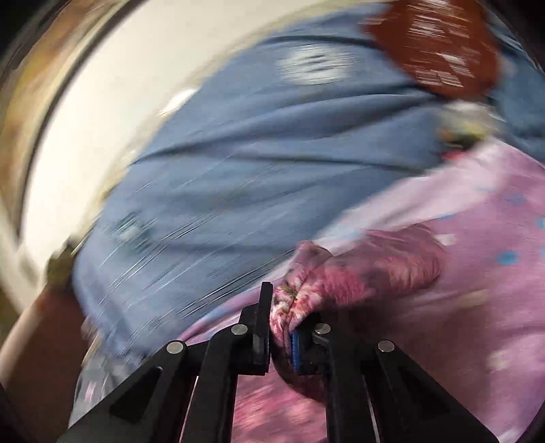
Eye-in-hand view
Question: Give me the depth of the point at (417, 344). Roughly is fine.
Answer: ~13 cm

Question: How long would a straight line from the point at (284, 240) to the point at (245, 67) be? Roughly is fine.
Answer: ~38 cm

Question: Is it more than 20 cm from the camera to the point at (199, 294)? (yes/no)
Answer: yes

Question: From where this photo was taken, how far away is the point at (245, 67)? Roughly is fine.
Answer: ~35 cm

